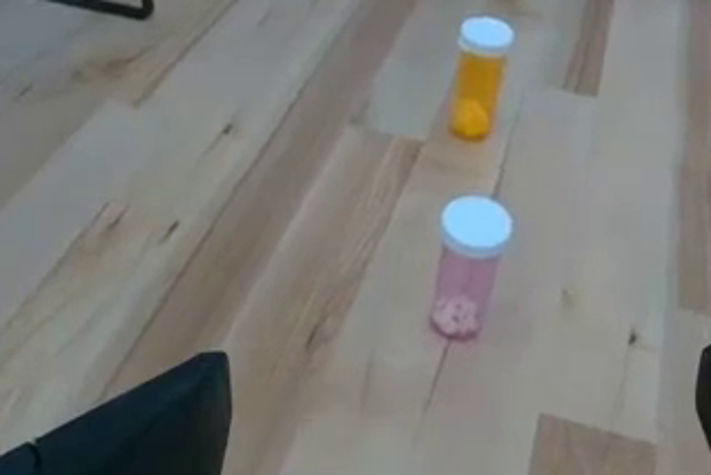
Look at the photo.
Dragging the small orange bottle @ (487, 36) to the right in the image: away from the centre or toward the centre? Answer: Away from the centre
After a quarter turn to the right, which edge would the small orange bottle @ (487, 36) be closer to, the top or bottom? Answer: Bottom
